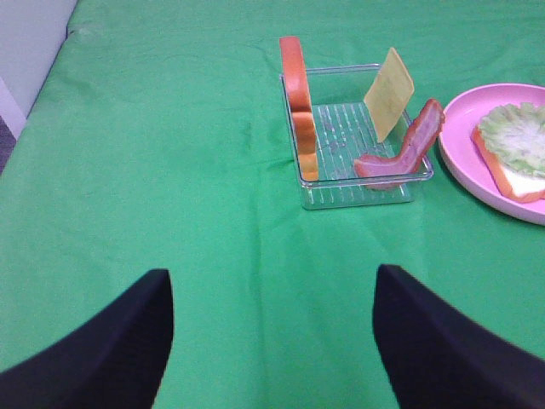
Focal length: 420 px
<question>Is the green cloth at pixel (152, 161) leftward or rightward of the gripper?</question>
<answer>left</answer>
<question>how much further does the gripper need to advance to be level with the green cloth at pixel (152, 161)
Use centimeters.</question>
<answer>37.3</answer>
